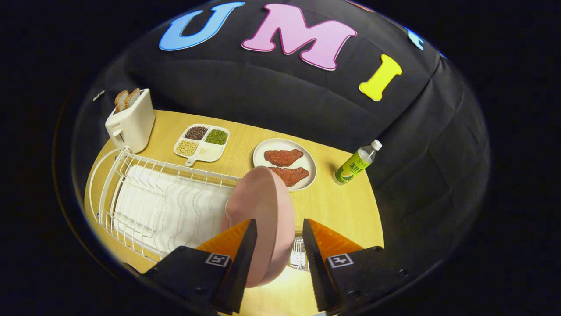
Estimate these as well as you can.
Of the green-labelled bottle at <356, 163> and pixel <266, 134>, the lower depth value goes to the green-labelled bottle at <356, 163>.
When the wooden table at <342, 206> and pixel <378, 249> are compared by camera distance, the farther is the wooden table at <342, 206>.
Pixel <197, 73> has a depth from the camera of 34.8 cm.
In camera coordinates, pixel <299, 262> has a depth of 23.9 cm.
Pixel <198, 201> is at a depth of 28.7 cm.
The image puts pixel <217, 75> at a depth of 37.7 cm.
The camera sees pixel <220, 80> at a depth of 39.8 cm.
